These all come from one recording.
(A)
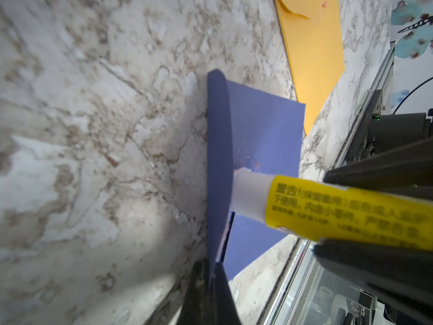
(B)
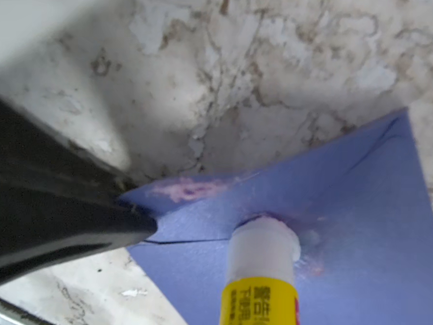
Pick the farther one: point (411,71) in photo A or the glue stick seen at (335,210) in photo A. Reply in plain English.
Between point (411,71) in photo A and the glue stick seen at (335,210) in photo A, the object deeper in the scene is point (411,71) in photo A.
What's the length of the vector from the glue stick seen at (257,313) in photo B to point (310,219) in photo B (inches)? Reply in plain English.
The real-world distance between the glue stick seen at (257,313) in photo B and point (310,219) in photo B is approximately 1.7 inches.
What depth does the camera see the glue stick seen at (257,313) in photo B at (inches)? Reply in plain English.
The distance from the camera to the glue stick seen at (257,313) in photo B is 2.9 inches.
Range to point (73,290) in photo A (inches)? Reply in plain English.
Looking through the camera, point (73,290) in photo A is about 2.2 inches away.
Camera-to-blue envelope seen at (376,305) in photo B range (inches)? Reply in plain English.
From where the picture was taken, the blue envelope seen at (376,305) in photo B is about 4.6 inches away.
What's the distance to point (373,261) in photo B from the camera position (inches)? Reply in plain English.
Relative to the camera, point (373,261) in photo B sits at a depth of 4.3 inches.
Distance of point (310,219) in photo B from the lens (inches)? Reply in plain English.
The estimated depth of point (310,219) in photo B from the camera is 4.3 inches.
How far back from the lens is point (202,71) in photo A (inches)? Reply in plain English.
The z-distance from the camera to point (202,71) in photo A is 3.3 inches.
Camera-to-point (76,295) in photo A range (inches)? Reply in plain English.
Point (76,295) in photo A appears at a camera distance of 2.3 inches.
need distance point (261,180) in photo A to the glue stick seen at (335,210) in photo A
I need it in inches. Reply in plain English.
The estimated distance from the glue stick seen at (335,210) in photo A to point (261,180) in photo A is 1.2 inches.
